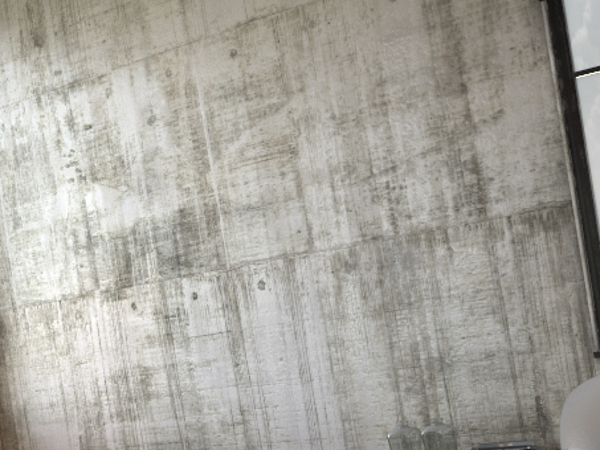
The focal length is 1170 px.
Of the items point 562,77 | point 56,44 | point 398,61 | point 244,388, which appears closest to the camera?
point 562,77

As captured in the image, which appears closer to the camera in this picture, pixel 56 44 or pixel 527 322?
pixel 527 322

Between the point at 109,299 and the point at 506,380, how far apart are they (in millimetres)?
3272

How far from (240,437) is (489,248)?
7.69ft

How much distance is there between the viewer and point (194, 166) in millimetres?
8571

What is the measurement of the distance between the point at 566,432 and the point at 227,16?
411 cm

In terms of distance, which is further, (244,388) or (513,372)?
(244,388)

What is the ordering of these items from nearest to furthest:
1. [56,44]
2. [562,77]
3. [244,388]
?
[562,77]
[244,388]
[56,44]

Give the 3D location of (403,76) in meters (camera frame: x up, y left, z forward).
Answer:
(0.94, -0.65, 7.66)

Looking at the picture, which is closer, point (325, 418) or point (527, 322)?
point (527, 322)

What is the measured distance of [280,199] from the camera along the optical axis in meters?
8.18

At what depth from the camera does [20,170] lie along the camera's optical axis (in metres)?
9.54

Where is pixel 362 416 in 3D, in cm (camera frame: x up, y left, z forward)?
(-128, -42, 785)

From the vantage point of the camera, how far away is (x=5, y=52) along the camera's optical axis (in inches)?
378

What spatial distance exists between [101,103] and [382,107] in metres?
2.44

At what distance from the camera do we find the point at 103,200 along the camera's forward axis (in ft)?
29.7

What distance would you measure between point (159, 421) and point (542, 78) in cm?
379

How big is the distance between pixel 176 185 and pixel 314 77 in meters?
1.38

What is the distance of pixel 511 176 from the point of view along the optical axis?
7.28m

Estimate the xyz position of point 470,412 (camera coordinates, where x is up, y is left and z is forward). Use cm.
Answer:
(-118, -107, 744)

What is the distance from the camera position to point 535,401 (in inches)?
284

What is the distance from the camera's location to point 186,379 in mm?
8649

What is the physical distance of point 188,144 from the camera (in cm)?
860
